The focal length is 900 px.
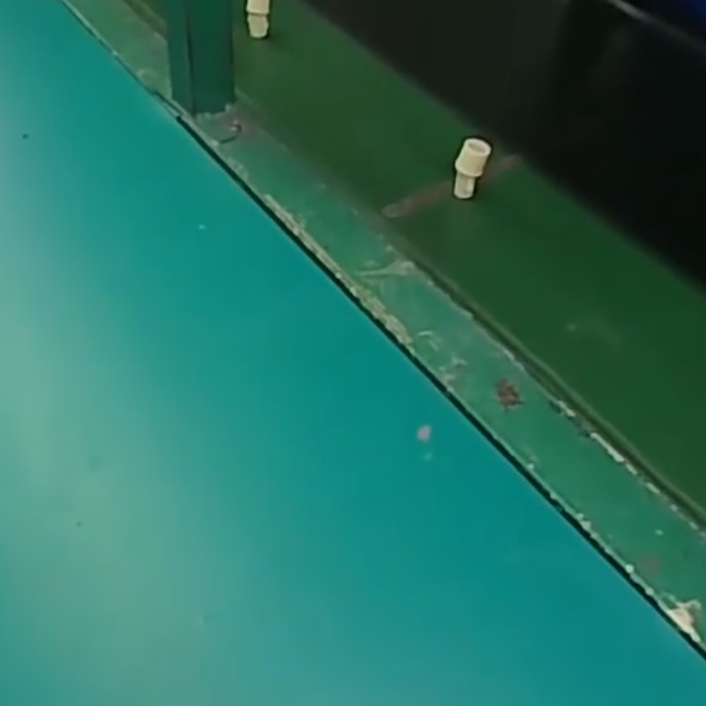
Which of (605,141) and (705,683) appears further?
(605,141)

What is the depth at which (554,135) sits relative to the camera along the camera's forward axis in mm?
957

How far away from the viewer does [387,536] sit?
1.539 ft

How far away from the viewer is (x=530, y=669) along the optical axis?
418 millimetres

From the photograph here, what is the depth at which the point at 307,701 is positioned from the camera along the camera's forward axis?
1.358 feet

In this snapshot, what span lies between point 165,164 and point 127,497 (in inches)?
11.31

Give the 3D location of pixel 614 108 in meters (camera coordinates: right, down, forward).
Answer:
(0.264, -0.247, 0.911)

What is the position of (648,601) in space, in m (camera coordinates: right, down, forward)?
(0.142, 0.120, 0.440)

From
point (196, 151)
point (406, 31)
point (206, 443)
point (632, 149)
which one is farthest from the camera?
point (406, 31)

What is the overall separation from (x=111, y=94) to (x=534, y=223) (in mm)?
356

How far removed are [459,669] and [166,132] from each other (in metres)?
0.457

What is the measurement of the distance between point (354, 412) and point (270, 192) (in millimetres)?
198

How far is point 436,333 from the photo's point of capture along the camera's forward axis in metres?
0.549

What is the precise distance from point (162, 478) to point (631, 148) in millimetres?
632

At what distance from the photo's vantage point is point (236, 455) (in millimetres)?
503

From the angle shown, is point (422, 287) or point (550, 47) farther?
point (550, 47)

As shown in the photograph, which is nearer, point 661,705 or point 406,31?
point 661,705

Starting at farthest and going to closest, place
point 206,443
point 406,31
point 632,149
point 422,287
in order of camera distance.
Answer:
point 406,31 > point 632,149 > point 422,287 > point 206,443

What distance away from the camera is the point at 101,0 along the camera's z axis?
81.7 cm

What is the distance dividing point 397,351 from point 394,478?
0.086 meters

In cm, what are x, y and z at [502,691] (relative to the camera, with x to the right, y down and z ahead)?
(6.8, 15.4, 41.4)

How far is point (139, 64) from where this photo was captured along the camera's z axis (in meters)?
0.747

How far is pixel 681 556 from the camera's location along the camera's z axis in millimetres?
455
